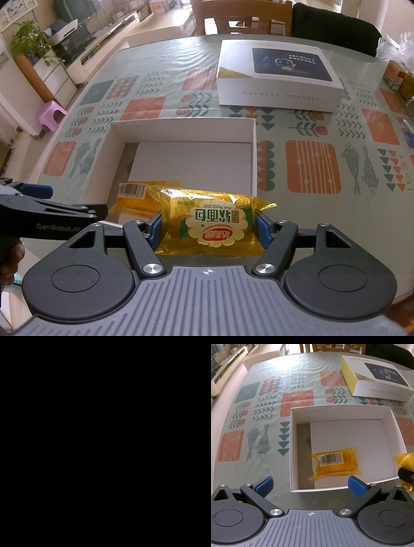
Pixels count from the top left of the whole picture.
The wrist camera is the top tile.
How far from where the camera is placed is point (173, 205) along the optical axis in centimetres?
12.0

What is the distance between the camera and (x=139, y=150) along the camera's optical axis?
34.5 centimetres

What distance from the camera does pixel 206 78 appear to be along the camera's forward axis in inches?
17.37

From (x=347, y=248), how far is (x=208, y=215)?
82 millimetres

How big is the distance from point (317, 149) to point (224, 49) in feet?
0.965

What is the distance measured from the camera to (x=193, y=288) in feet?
0.160

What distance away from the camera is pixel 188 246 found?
0.377 ft

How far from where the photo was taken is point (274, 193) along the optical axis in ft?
0.935

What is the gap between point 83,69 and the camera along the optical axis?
6.161ft

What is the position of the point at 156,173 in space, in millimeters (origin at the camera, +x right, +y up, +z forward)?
(-90, -13, 318)

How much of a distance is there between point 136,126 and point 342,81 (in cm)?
52.7

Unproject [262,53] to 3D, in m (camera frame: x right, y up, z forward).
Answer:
(0.116, 0.244, 0.356)

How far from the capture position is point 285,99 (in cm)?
34.0

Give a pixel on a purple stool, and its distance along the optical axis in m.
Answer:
(50,114), 1.587 m

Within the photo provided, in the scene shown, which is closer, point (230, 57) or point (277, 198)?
point (277, 198)

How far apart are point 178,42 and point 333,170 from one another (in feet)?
2.061

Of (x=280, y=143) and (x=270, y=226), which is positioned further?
(x=280, y=143)

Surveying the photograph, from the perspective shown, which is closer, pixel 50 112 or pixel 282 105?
pixel 282 105
